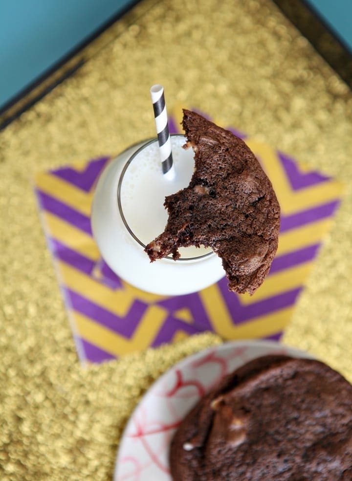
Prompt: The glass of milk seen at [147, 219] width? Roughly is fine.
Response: ~8cm.

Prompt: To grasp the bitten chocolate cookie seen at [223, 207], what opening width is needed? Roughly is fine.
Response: ~7cm.

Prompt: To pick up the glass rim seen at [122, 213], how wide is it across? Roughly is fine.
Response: ~6cm.

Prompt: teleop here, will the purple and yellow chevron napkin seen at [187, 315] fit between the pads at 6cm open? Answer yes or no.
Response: No.

